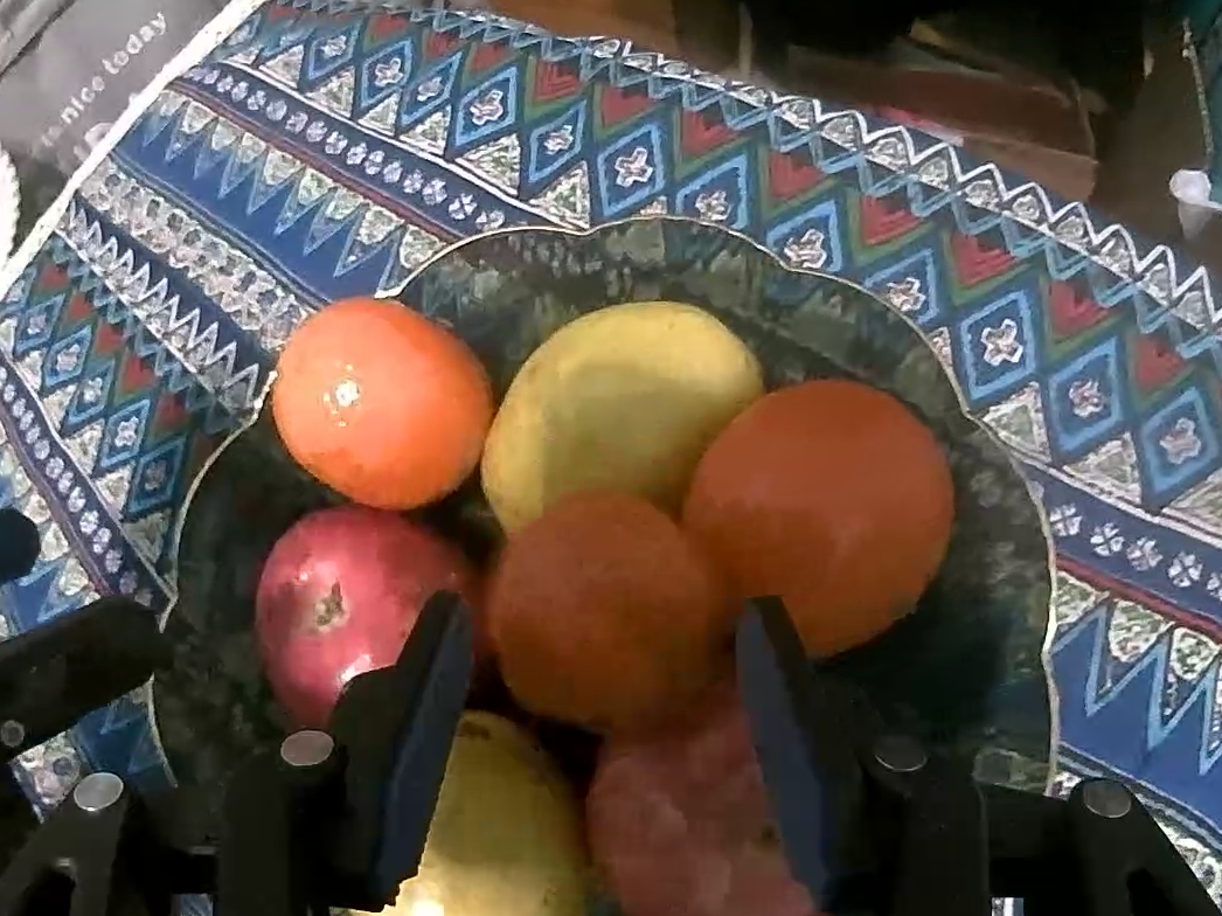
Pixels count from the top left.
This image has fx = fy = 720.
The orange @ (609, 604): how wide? 0.050 m.
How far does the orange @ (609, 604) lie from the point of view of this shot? 0.141 m.
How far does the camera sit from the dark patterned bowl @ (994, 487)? 0.151 m.
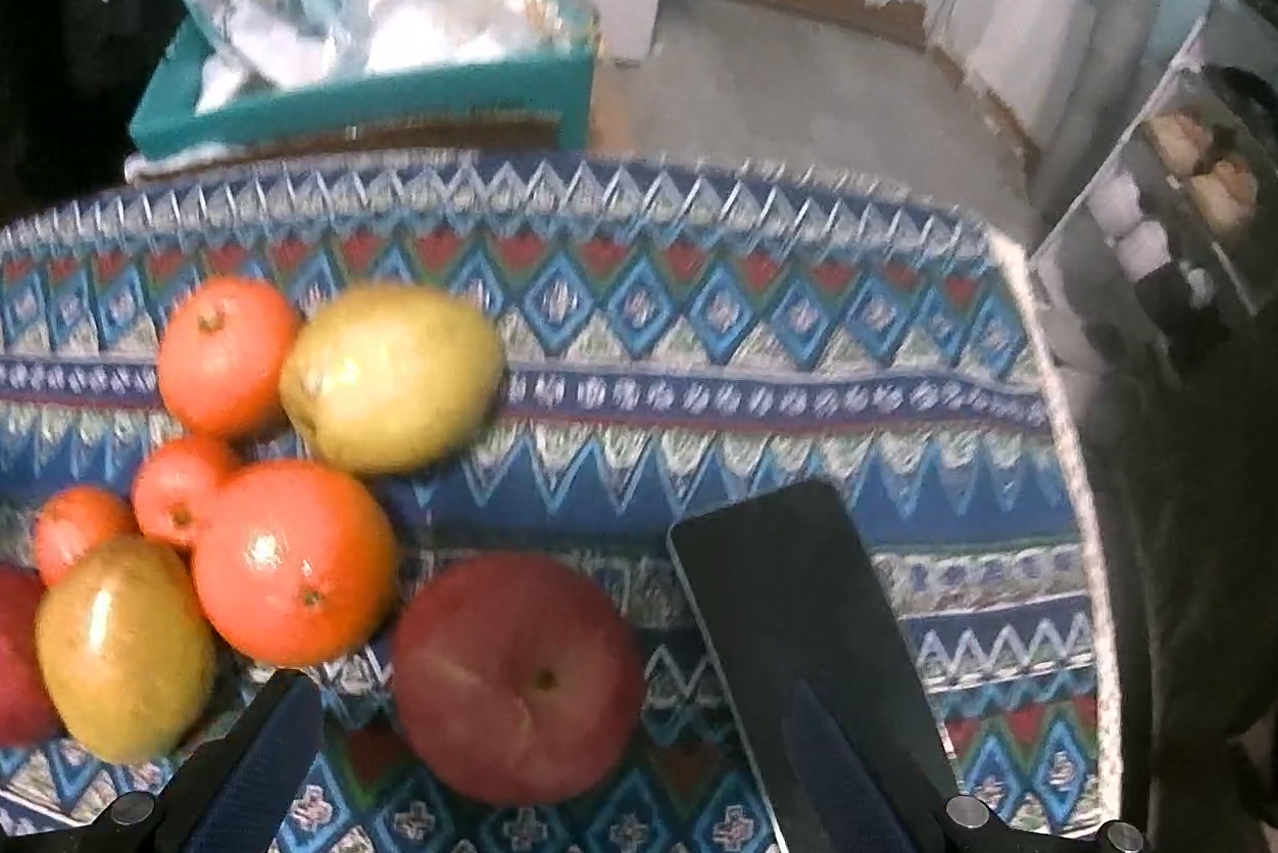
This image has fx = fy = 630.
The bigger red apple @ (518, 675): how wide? 0.069 m.
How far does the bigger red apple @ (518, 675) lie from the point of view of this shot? 0.156 m.
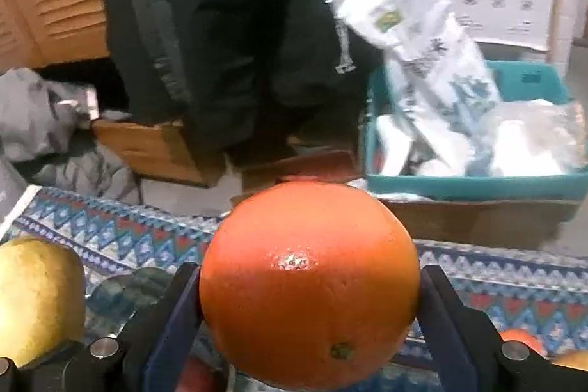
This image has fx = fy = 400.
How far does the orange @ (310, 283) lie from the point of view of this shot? 0.091 m.
